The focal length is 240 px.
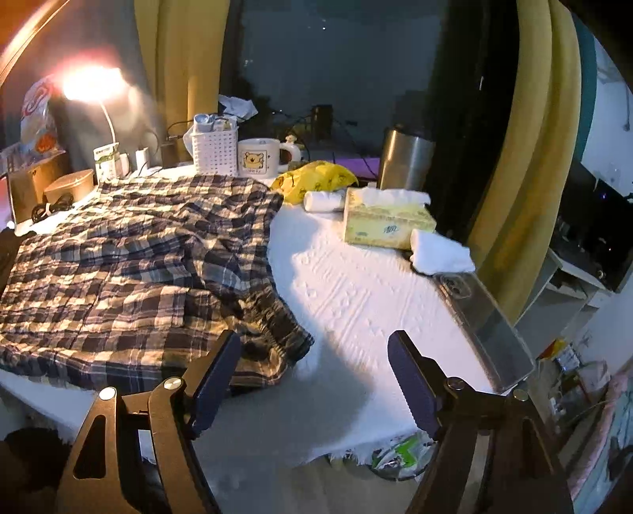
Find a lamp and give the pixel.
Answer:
(95, 85)

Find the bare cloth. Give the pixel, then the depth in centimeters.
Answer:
[356,301], 24.5 centimeters

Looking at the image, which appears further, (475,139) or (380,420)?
(475,139)

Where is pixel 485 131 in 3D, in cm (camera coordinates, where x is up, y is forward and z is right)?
(44.0, 54.8, 55.7)

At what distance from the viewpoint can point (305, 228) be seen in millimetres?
347

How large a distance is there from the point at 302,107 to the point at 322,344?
615 millimetres

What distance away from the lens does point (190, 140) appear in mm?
433

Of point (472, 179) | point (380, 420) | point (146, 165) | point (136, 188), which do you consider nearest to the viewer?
point (380, 420)

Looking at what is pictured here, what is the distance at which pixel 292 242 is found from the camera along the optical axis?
0.316m

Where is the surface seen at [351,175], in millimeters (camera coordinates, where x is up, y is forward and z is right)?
(166, 418, 68)

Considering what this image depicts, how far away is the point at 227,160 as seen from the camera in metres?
0.463

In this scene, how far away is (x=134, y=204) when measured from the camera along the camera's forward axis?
0.356 meters

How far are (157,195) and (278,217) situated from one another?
253 mm

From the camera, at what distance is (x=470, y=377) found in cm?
17.5

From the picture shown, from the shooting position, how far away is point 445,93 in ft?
2.093

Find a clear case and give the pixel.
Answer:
(487, 316)

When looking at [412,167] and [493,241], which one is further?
[493,241]

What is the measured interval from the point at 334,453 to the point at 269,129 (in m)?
0.667

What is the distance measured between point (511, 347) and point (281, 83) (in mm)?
718

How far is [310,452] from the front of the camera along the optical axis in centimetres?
12.8
